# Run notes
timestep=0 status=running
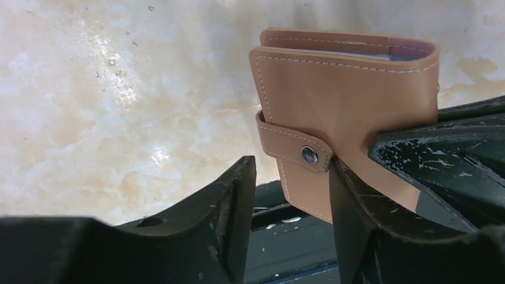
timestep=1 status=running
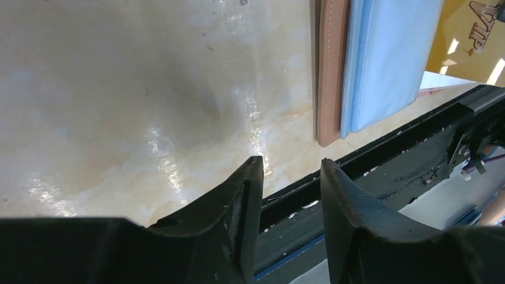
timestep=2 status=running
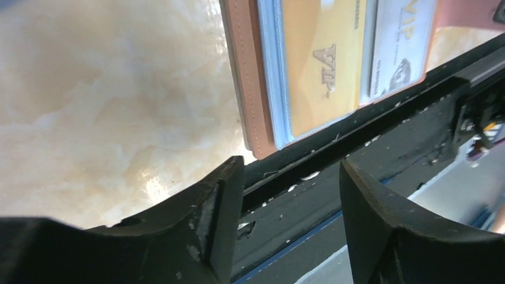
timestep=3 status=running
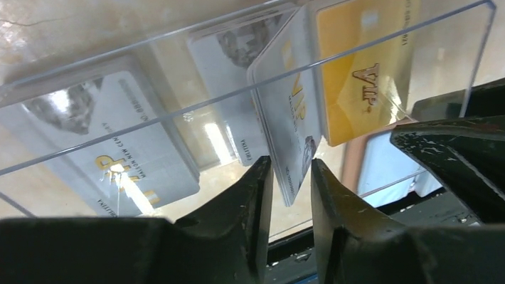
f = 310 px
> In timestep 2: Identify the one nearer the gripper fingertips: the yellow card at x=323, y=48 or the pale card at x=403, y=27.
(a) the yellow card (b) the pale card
a
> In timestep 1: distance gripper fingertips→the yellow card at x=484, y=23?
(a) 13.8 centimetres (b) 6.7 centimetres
a
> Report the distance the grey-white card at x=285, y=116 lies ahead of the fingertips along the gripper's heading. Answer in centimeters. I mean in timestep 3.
1.0 centimetres
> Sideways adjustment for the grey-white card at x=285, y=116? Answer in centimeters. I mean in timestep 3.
left by 0.2 centimetres
